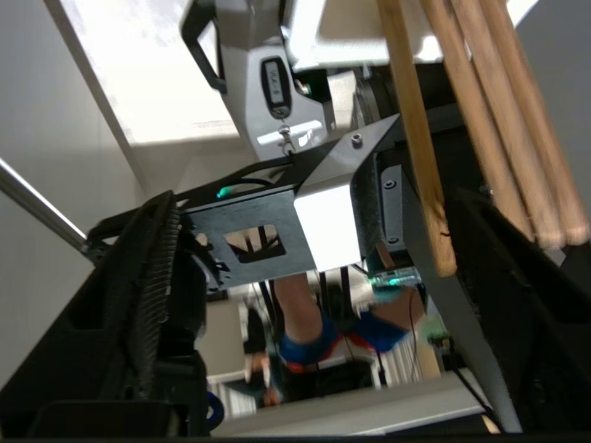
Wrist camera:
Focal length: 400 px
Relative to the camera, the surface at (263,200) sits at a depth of 0.37 metres.
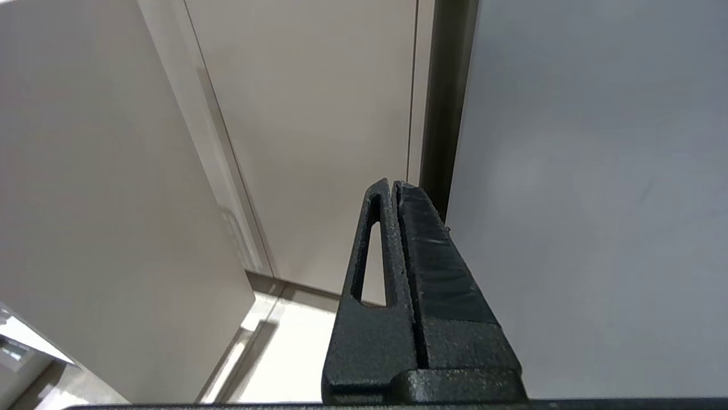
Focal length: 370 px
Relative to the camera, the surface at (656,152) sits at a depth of 0.33 metres.
